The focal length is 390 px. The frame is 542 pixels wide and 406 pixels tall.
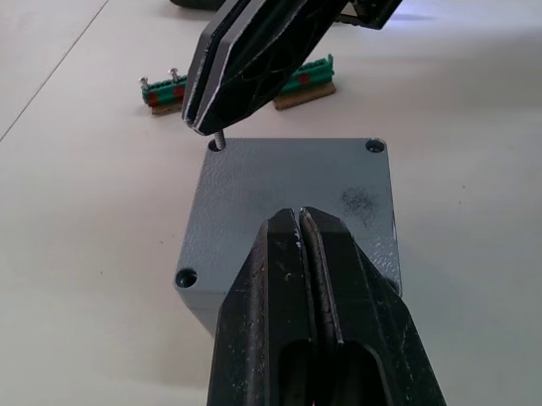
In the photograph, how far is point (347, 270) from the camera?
0.225 feet

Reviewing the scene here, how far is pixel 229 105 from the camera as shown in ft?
0.399

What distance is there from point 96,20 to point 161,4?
0.061 m

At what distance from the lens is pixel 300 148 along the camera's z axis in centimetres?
16.2

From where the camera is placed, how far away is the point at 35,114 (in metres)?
0.279

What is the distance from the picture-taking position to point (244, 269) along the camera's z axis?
0.075 m

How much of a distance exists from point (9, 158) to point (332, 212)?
0.770 feet

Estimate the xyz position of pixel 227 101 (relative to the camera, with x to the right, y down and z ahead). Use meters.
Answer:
(-0.013, -0.031, 0.120)

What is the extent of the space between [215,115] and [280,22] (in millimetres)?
34

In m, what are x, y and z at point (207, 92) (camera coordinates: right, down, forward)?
(-0.020, -0.034, 0.119)

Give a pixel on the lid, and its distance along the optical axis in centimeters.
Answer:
(289, 187), 15.0 centimeters

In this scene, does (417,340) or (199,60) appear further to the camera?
(199,60)

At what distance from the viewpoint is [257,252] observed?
0.248 ft

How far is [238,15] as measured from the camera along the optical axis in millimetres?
123

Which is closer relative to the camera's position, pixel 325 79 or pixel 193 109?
pixel 193 109

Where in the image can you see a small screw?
(220, 138)

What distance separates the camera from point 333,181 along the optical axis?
150 mm

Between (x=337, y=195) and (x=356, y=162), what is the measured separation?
1.8 centimetres
